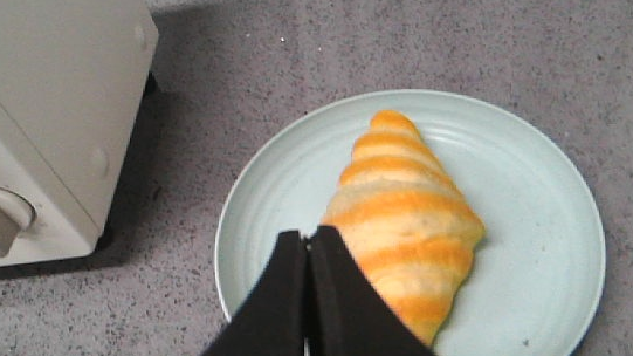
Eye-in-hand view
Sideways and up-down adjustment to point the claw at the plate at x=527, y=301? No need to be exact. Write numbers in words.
Right: eleven centimetres; down: eleven centimetres

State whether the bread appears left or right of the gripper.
Right

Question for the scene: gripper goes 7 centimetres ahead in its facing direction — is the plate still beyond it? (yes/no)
Yes

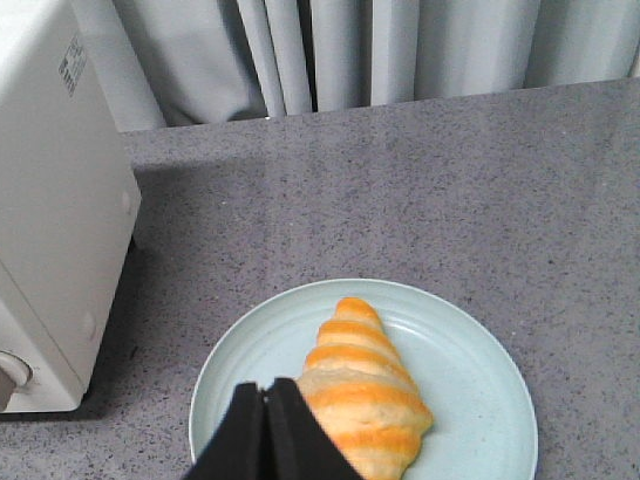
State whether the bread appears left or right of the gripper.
Right

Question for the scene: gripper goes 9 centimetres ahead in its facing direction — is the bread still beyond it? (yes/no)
Yes

